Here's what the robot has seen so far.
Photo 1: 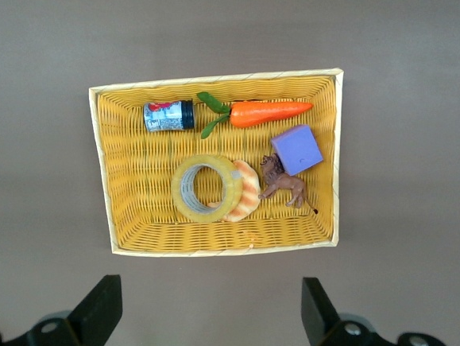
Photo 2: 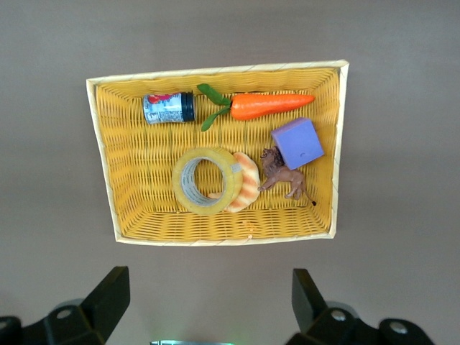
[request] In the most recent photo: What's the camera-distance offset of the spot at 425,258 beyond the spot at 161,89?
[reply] approximately 11.1 cm
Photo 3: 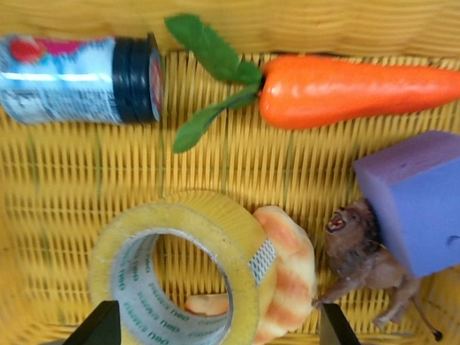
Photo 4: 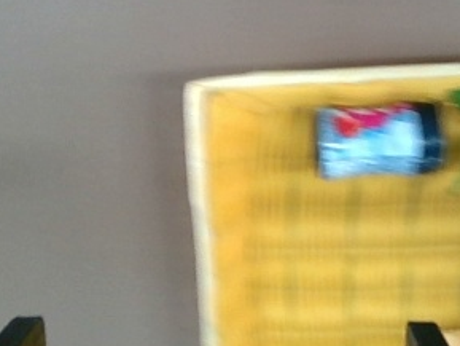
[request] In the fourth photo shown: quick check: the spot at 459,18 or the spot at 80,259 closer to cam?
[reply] the spot at 459,18
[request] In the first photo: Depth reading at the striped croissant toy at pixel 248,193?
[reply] approximately 52.9 cm
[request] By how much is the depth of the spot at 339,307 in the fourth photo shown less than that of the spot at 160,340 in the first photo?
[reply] 15.0 cm
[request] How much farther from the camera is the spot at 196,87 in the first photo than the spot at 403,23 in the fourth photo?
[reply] 8.0 cm
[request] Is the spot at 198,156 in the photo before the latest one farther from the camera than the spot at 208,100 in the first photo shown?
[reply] no
